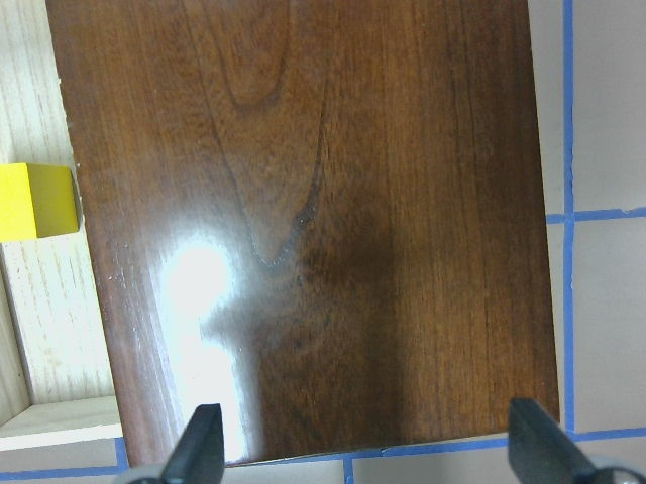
If I wanted my jaws lined up with the yellow block, how far would I slide sideways? Roughly is fine.

8 inches to the left

How far back from the lens is the yellow block? Roughly is fine.

Around 12 inches

The yellow block: does the gripper go up or down in its camera picture to point straight at it?

Up

